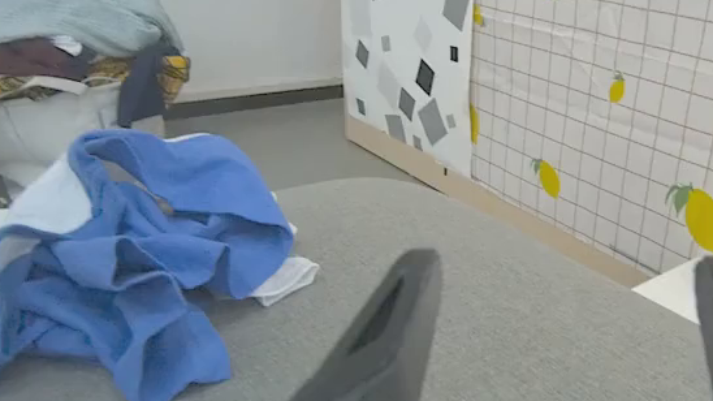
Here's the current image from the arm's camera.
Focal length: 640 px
i need the depth for the garment at pixel (61,277)
15.5 inches
What depth would a depth sensor at the camera report for the spot at (405,356)?
3.6 inches
Which is nearer to the camera, would you say: the spot at (311,138) or the spot at (627,78)?
the spot at (627,78)
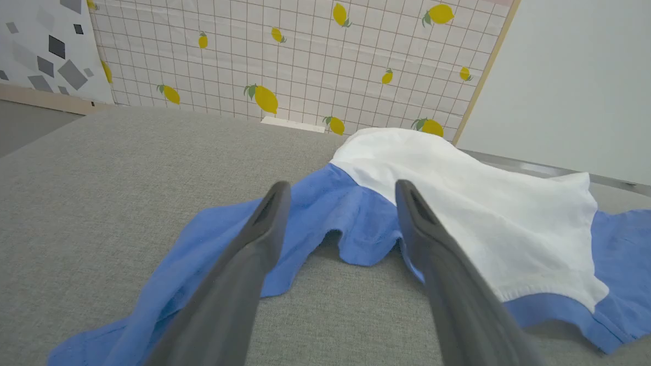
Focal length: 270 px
i need the depth for the lemon-print screen at pixel (290,53)
32.1 inches
What depth would a depth sensor at the camera report for the spot at (451,190)?
10.6 inches
Which is nearer to the camera, would you say: the spot at (428,62) or the spot at (255,232)?
the spot at (255,232)
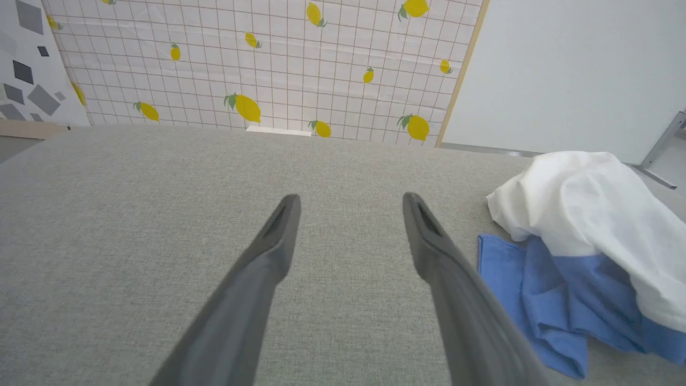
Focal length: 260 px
i need the depth for the spot at (433,255)
3.0 inches
What depth would a depth sensor at the camera report for the spot at (358,195)?
11.1 inches
Which is nearer to the camera, would you say: the spot at (226,313) or the lemon-printed grid panel at pixel (268,64)?
the spot at (226,313)
